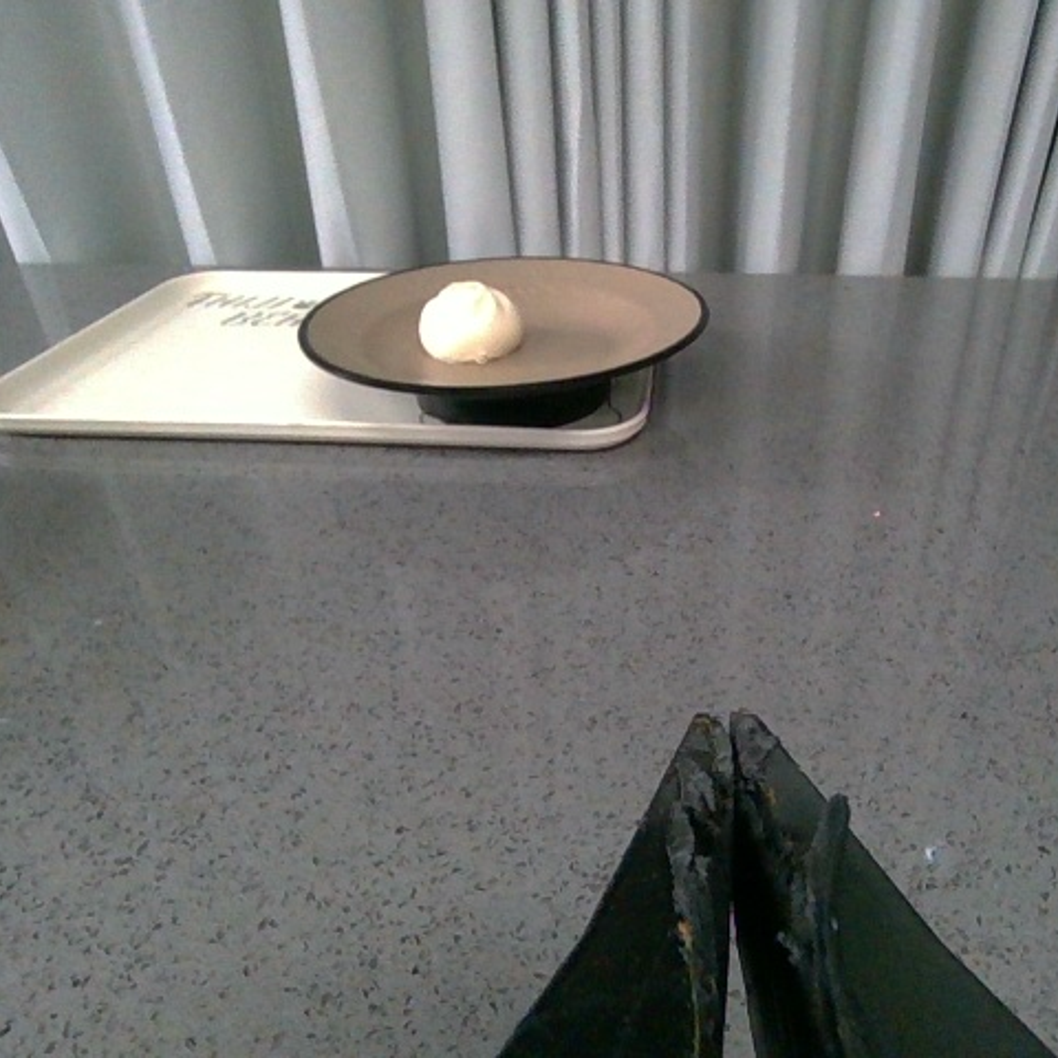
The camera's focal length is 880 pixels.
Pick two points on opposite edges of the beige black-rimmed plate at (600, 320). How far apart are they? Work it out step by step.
Physical size ≈ 21.7 cm
Edges: (301, 339), (706, 317)
Apparent size = √((706 - 301)² + (339 - 317)²) = 406 px
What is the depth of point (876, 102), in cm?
67.7
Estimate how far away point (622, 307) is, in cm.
54.8
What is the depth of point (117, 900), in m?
0.238
